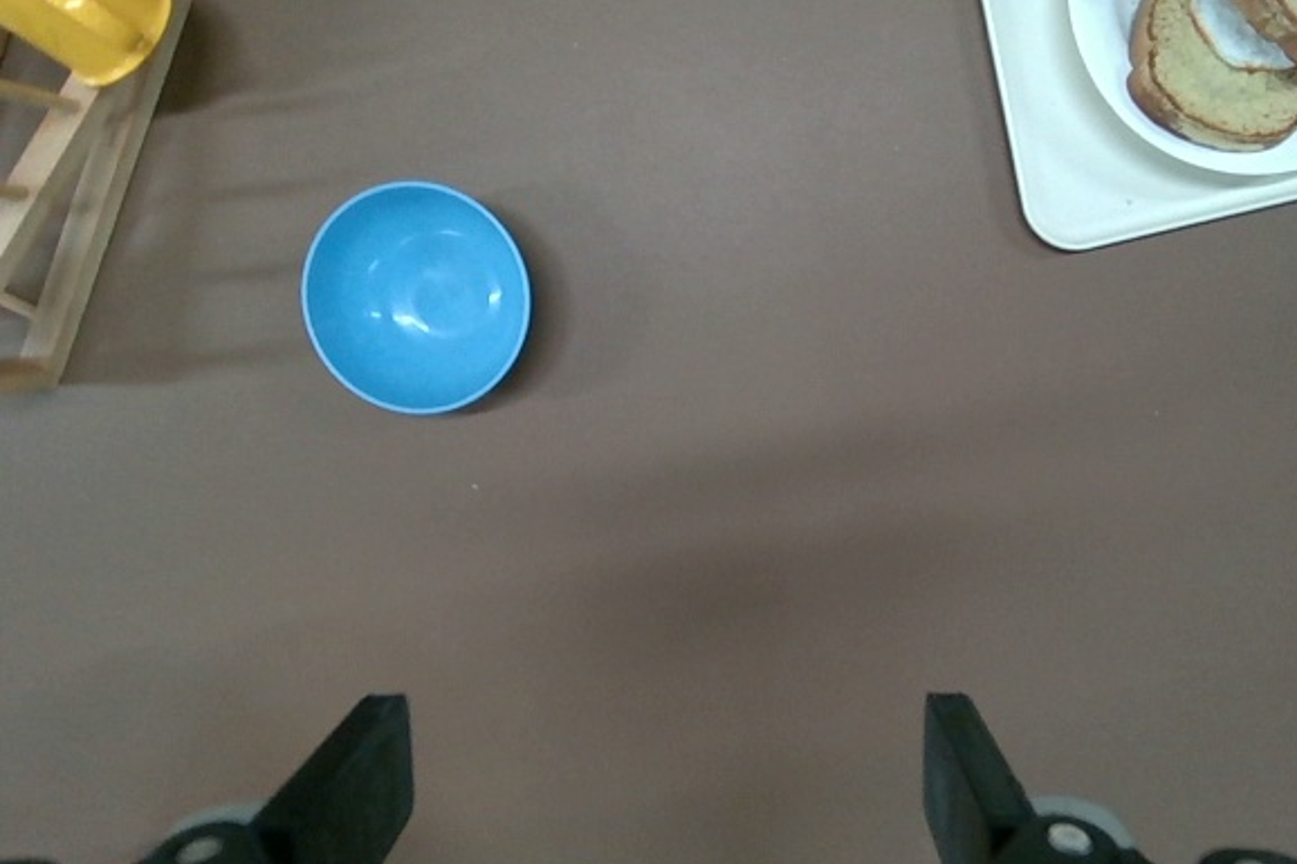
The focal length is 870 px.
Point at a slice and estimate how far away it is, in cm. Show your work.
Pixel: (1228, 106)
Edge pixels: (1138, 9), (1281, 138)
Apparent size = sqrt((1281 - 1138)^2 + (138 - 9)^2) = 193 px
Real size: about 11.0 cm
Distance = focal length * real size / apparent size = 870 * 11.0 / 193 = 49.6 cm
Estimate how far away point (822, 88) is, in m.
0.53
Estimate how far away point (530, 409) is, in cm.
56.2
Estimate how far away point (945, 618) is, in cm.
56.8
